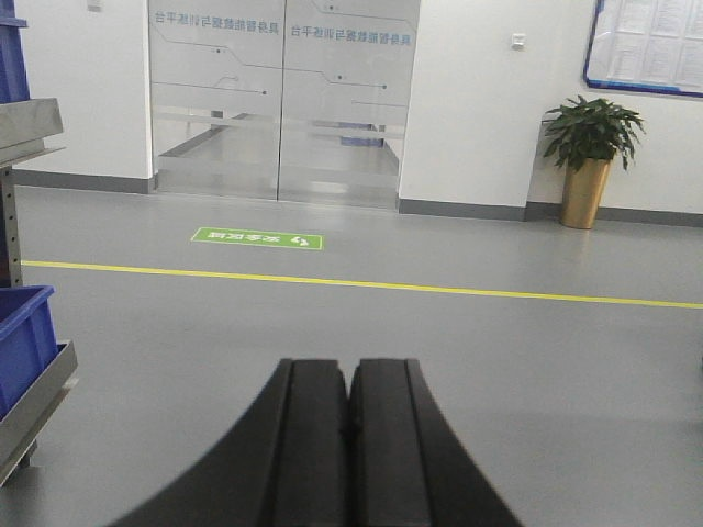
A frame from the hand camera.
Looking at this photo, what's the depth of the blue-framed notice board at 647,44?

~394 cm

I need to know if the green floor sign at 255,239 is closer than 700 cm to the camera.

yep

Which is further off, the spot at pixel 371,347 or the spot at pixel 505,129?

the spot at pixel 505,129

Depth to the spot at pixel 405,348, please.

~206 cm

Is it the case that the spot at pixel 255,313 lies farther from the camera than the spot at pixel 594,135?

nope

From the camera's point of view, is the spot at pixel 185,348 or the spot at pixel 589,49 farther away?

the spot at pixel 589,49

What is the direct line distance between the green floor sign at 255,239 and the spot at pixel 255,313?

~96 cm

